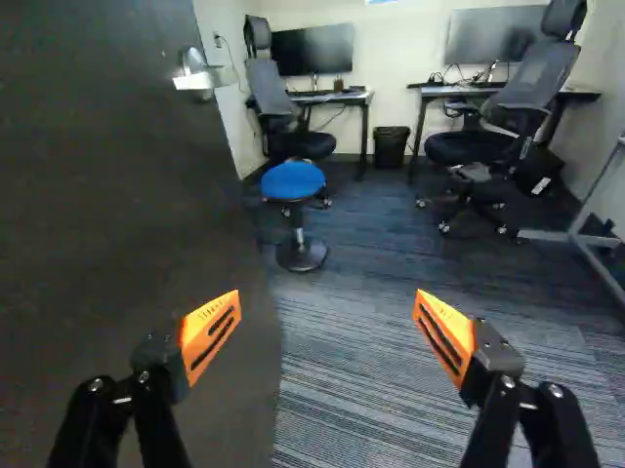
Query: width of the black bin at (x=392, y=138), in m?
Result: 0.311 metres
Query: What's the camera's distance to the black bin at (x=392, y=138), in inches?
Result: 95.5 inches
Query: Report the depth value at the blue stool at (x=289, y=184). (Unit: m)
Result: 1.107 metres
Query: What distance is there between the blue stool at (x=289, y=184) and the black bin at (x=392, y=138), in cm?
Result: 178.5 centimetres
